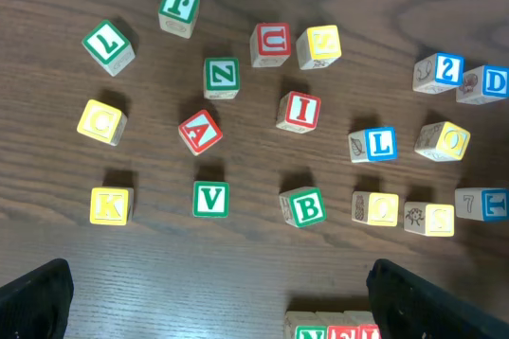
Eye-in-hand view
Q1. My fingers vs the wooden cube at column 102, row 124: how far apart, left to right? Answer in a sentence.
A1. Compared with the fingertips, the wooden cube at column 102, row 124 sits off to the side by 9.5 cm to the left.

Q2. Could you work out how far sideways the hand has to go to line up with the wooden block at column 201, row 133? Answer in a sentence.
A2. Seen from the wrist camera, the wooden block at column 201, row 133 is offset from the fingertips by 1.3 cm to the left.

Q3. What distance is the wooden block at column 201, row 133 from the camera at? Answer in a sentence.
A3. From where the picture was taken, the wooden block at column 201, row 133 is about 26.7 cm away.

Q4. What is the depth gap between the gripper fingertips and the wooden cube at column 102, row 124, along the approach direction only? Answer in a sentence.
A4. In the gripper's forward direction, the gap from the tips to the wooden cube at column 102, row 124 measures 17.7 cm.

